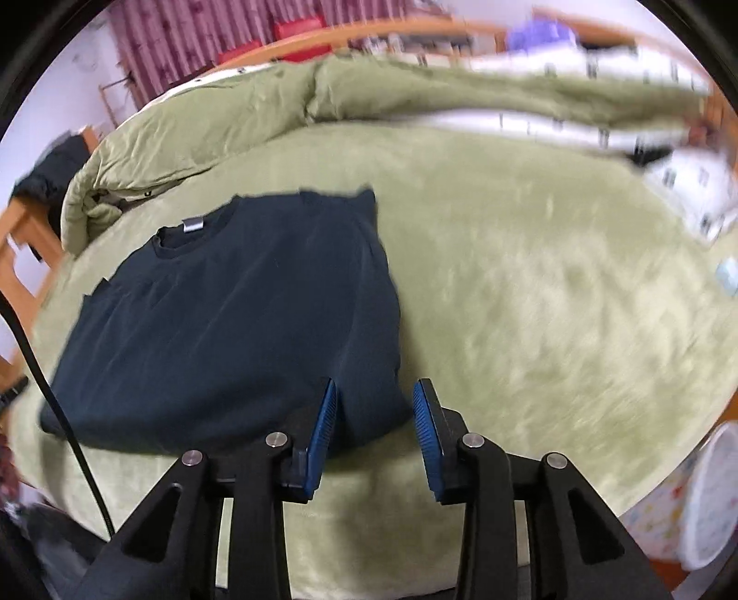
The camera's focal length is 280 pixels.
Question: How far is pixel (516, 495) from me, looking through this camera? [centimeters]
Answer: Approx. 6.3 centimeters.

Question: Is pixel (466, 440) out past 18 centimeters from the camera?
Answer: No.

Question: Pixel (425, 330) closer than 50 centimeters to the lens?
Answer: Yes.

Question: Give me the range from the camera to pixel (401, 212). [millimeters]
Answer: Approx. 304 millimeters.

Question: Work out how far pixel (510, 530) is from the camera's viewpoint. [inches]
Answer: Approx. 1.7 inches.

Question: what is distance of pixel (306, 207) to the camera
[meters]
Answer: Approx. 0.304 meters.

